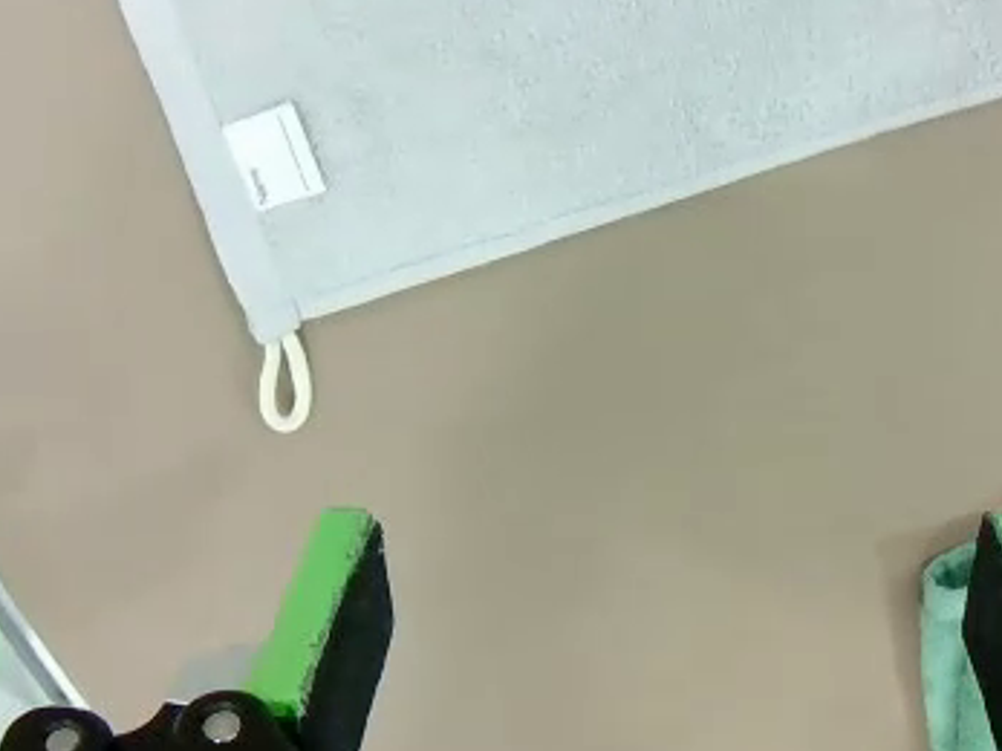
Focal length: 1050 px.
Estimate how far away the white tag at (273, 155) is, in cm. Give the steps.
Real size ≈ 3.2 cm
Edge pixels: (256, 113), (292, 202)
Size in the image = √((292 - 256)² + (202 - 113)²) = 96 px
Distance = focal length × real size / size in the image = 1050 × 3.2 / 96 = 35.0 cm
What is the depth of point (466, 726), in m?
0.424
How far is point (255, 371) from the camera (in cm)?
35.2
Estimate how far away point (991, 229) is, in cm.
39.3
